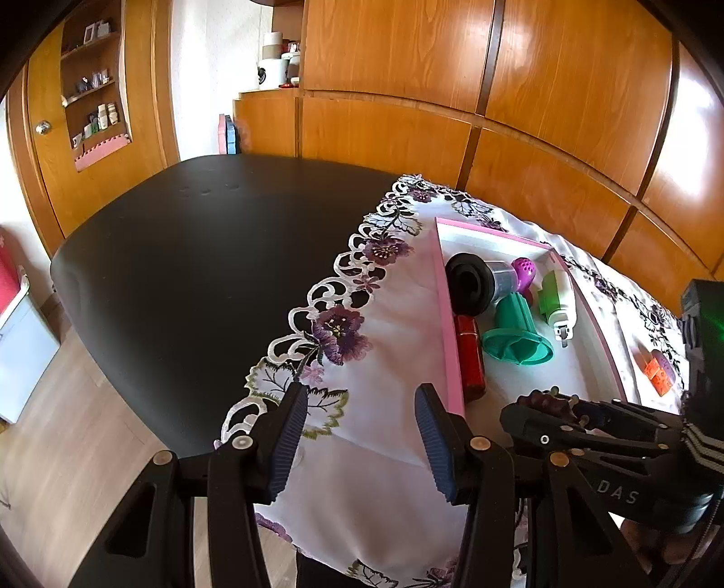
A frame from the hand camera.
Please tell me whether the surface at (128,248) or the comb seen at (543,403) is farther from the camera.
surface at (128,248)

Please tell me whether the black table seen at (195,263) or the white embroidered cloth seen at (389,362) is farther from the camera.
black table

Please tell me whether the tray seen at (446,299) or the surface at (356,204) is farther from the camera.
surface at (356,204)

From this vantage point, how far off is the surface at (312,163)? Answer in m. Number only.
0.535

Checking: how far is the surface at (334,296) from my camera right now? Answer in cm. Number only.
26.4

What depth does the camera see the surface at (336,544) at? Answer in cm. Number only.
12.8

